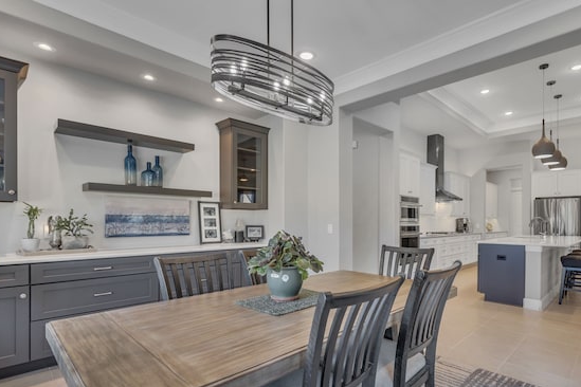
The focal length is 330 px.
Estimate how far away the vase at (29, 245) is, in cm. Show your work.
Opposite edges: (20, 244), (39, 244)
True span ≈ 15.9 cm
Span in pixels = 39 − 20 = 19 px
Depth = focal length × true span / span in pixels = 330 × 15.9 / 19 = 276.2 cm
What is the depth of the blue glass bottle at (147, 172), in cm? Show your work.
Opposite edges: (148, 161), (148, 186)
True span ≈ 26.7 cm
Span in pixels = 186 − 161 = 25 px
Depth = focal length × true span / span in pixels = 330 × 26.7 / 25 = 352.4 cm
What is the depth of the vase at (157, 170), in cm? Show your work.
Opposite edges: (156, 155), (160, 186)
True span ≈ 34.2 cm
Span in pixels = √((160 − 156)² + (186 − 155)²) = 31 px
Depth = focal length × true span / span in pixels = 330 × 34.2 / 31 = 364.1 cm
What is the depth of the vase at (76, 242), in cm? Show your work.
Opposite edges: (61, 241), (88, 241)
True span ≈ 24.6 cm
Span in pixels = 88 − 61 = 27 px
Depth = focal length × true span / span in pixels = 330 × 24.6 / 27 = 300.7 cm
